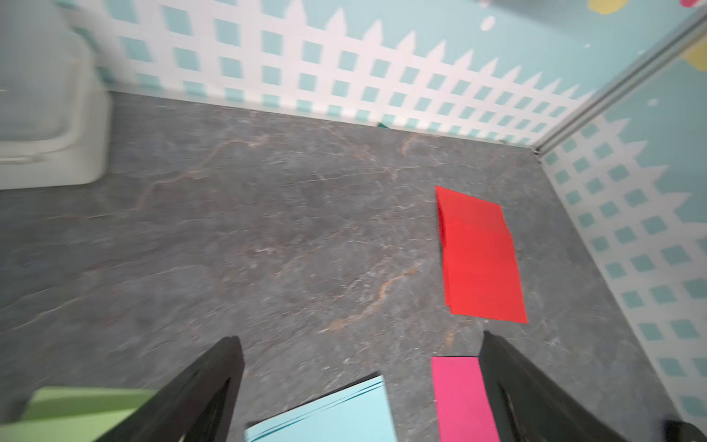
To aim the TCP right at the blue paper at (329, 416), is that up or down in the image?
down
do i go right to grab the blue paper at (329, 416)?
no
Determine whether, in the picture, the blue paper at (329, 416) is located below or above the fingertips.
below
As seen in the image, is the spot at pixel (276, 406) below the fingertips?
yes
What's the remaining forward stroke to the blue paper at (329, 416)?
81 mm
